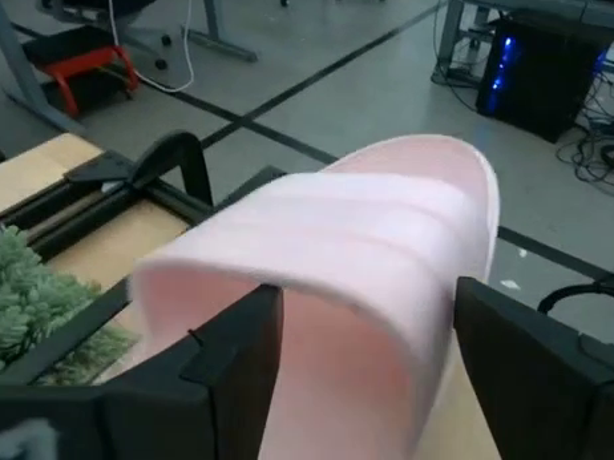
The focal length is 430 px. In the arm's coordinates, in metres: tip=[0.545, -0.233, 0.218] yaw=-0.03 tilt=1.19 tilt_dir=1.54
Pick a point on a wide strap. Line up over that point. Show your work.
Wide strap: pixel (338, 249)
Where the gripper would land: (367, 295)
Gap right in the picture ~ -0.007 m
Gap up in the picture ~ 0.005 m
Picture right, in the arm's axes = (cos(yaw), sin(yaw)) = (cos(-0.03), sin(-0.03)) = (1.000, -0.030)
Picture up, in the arm's axes = (-sin(yaw), cos(yaw)) = (0.030, 1.000)
Move = gap right * picture right + gap up * picture up = -0.007 * (1.000, -0.030) + 0.005 * (0.030, 1.000) = (-0.007, 0.005) m
New position = tip + move = (0.545, -0.233) + (-0.007, 0.005) = (0.538, -0.228) m
Length of the move = sqrt((-0.007)**2 + 0.005**2) = 0.009 m
Lined up already (within 0.02 m)? 0.009 < 0.02, so yes
